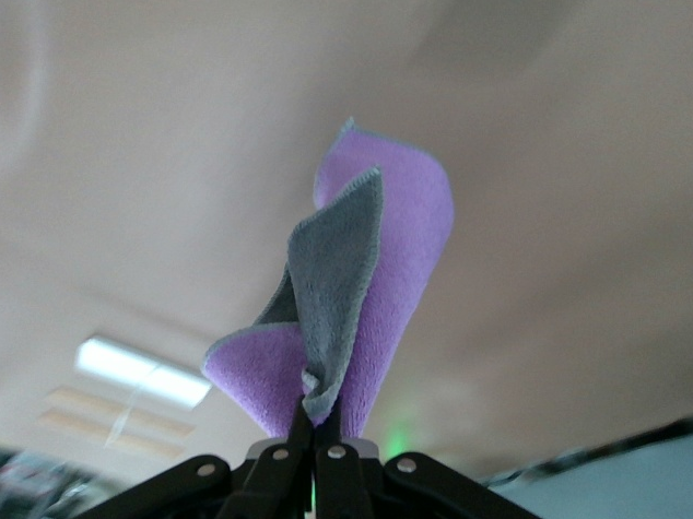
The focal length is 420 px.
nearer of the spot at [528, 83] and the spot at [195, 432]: the spot at [528, 83]
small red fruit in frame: NO
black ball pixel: no black ball in view
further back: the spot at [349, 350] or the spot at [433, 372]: the spot at [433, 372]
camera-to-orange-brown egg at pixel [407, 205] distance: orange-brown egg not visible
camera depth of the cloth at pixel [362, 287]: 16.3 centimetres
